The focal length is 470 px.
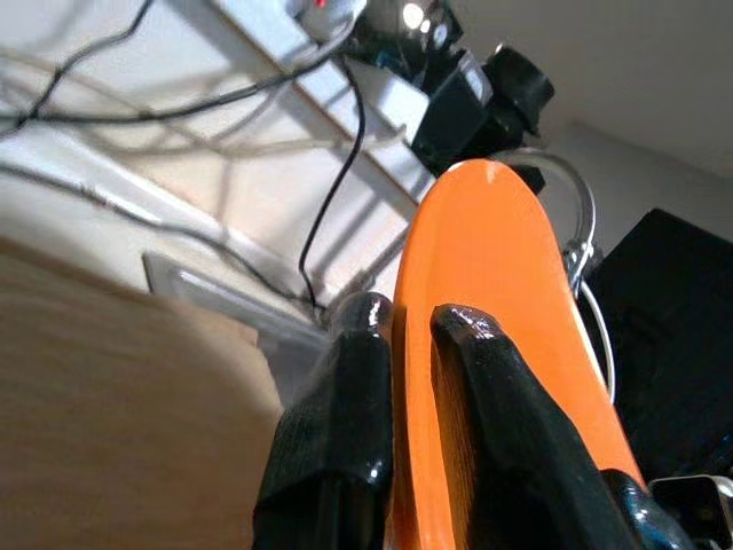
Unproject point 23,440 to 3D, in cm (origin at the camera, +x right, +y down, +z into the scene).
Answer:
(-13.9, 6.4, 18.6)

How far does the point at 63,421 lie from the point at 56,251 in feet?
0.53

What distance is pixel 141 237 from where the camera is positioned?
1.365ft

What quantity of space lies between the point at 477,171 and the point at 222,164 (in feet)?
1.14

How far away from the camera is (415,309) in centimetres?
10.6

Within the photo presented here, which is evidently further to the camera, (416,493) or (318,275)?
(318,275)

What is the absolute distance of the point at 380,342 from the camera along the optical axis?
81mm

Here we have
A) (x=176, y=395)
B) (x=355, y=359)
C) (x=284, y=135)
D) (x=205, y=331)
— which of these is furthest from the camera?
(x=284, y=135)

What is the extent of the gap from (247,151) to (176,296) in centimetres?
17.0

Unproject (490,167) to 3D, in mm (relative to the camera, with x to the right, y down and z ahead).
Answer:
(49, -46, 191)

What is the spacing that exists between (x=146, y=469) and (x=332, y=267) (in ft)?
1.39

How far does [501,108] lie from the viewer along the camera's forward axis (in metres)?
0.70

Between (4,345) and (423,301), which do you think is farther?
(4,345)

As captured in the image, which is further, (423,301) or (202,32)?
(202,32)

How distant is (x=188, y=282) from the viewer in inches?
16.23

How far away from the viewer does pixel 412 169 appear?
55.8cm

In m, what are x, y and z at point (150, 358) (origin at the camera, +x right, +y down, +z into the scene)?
(-0.136, 0.048, 0.286)

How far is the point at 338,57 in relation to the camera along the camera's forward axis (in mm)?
440

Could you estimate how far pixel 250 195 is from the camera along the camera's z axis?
501mm

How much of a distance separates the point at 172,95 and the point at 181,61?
0.03 metres

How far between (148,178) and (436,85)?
387 millimetres

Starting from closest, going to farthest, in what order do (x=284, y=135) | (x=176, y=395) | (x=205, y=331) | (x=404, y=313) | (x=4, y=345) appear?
(x=404, y=313), (x=4, y=345), (x=176, y=395), (x=205, y=331), (x=284, y=135)

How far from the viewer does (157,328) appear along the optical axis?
12.47 inches
